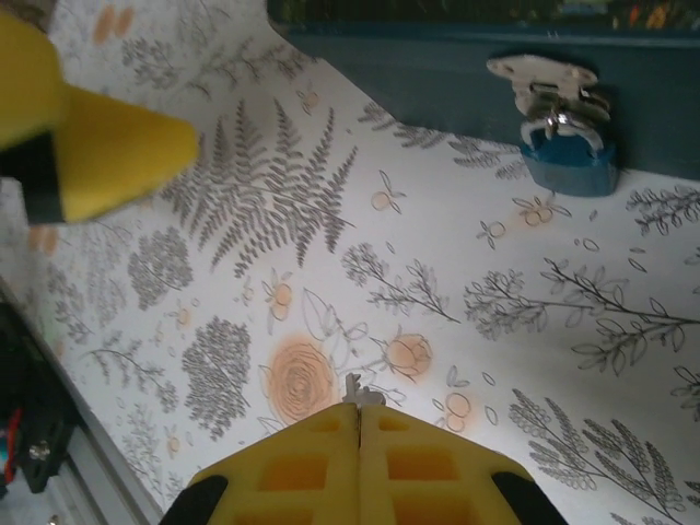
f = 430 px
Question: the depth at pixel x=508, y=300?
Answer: 5.8 inches

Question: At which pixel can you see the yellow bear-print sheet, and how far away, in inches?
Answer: No yellow bear-print sheet in this image

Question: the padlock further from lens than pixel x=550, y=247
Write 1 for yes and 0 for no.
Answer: 0

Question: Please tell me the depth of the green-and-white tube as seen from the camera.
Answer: Not found

